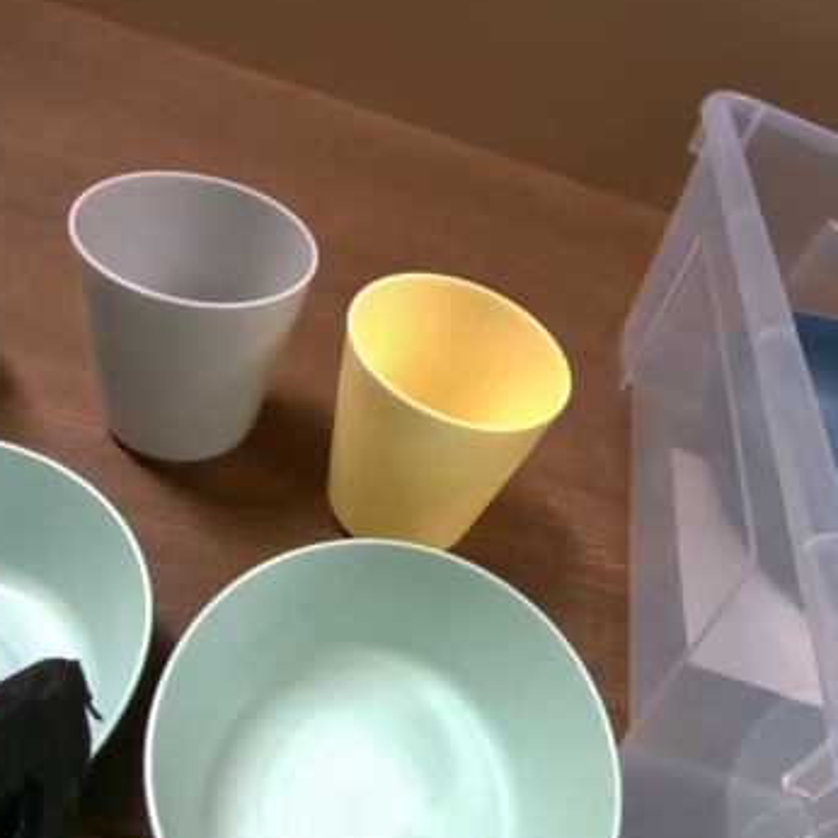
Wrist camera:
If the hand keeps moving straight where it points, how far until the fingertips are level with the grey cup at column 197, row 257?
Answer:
22.1 centimetres
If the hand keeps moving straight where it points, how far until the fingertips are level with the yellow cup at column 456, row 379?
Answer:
20.7 centimetres
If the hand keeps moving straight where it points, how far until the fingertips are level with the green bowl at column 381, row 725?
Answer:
10.6 centimetres
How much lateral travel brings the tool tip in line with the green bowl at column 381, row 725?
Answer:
left: 2.7 centimetres
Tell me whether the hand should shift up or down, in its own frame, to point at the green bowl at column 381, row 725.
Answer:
down
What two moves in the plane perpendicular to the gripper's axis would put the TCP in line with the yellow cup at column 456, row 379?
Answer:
left: 0.6 centimetres and down: 4.6 centimetres
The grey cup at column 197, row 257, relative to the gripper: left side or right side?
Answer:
left
